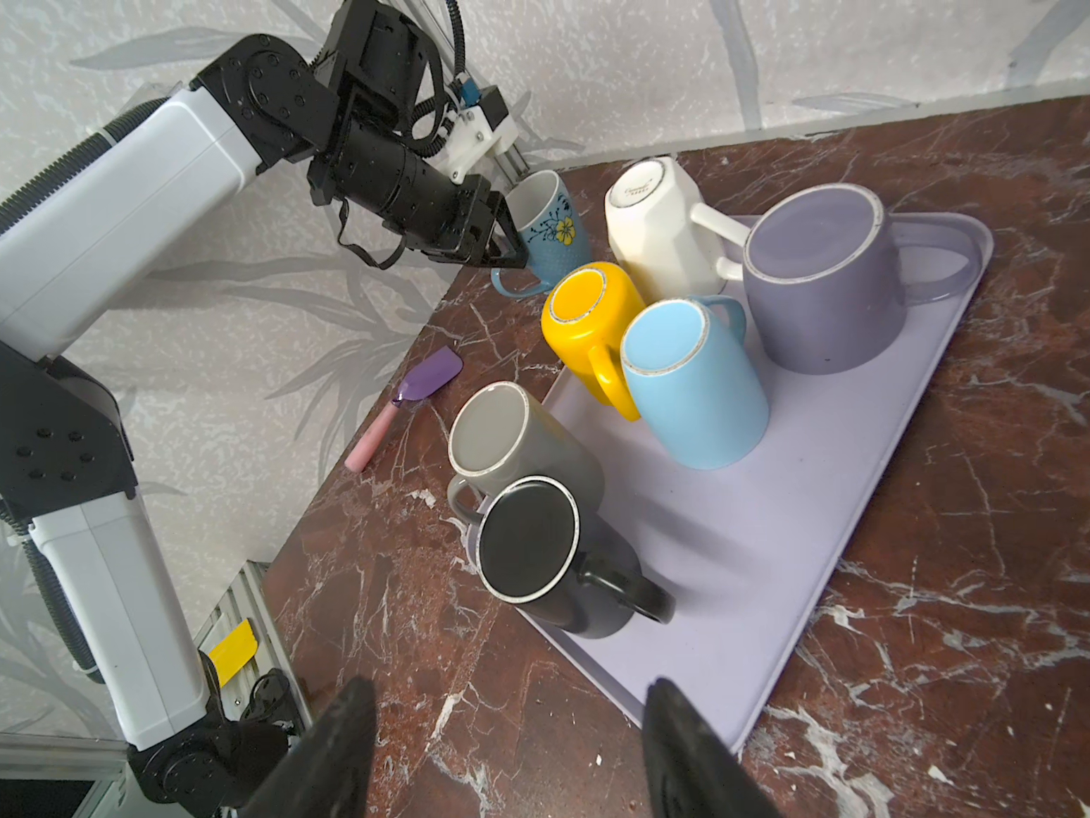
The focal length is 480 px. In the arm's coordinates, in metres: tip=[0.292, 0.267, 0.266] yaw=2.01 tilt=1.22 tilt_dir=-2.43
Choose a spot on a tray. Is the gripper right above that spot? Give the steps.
Tray: at (793, 549)
Where the gripper would land: (773, 774)
Gap right in the image: about 0.049 m
Gap up in the image: about 0.107 m
Image right, in the arm's axes = (cos(yaw), sin(yaw)) = (cos(2.01), sin(2.01)) = (-0.425, 0.905)
Image up, in the arm's axes = (-sin(yaw), cos(yaw)) = (-0.905, -0.425)
Move = gap right * image right + gap up * image up = 0.049 * (-0.425, 0.905) + 0.107 * (-0.905, -0.425) = (-0.118, -0.001) m
Target = tip + move = (0.292, 0.267) + (-0.118, -0.001) = (0.174, 0.266) m
Length of the move = sqrt((-0.118)^2 + (-0.001)^2) = 0.118 m
Lined up (within 0.02 m)? 0.118 >= 0.02, so no
